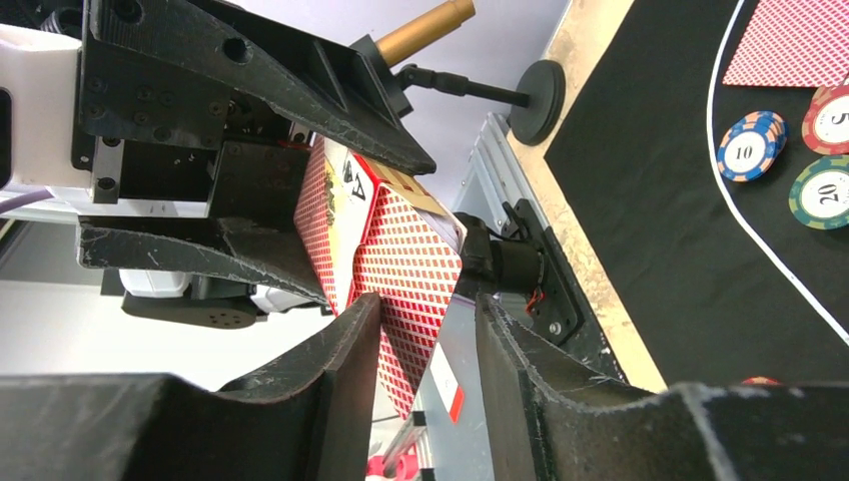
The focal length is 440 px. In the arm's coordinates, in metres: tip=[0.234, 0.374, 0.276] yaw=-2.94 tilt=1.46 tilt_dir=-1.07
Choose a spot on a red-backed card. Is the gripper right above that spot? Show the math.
Red-backed card: at (791, 54)
Going straight down, the gripper lands: right of the picture
Gap right in the picture ≈ 0.030 m (measured in the arm's xy plane; from this camera angle, the point appears left of the landing spot)
Gap up in the picture ≈ 0.194 m
Picture right, in the arm's axes = (cos(yaw), sin(yaw)) = (cos(-2.94), sin(-2.94)) = (-0.980, -0.200)
Picture up, in the arm's axes = (-sin(yaw), cos(yaw)) = (0.200, -0.980)
Move = gap right × picture right + gap up × picture up = 0.030 × (-0.980, -0.200) + 0.194 × (0.200, -0.980) = (0.009, -0.196) m
Target = tip + move = (0.234, 0.374) + (0.009, -0.196) = (0.243, 0.178) m
Length of the move = √(0.009² + (-0.196)²) = 0.196 m
Lined up (within 0.02 m)? 0.196 ≥ 0.02, so no
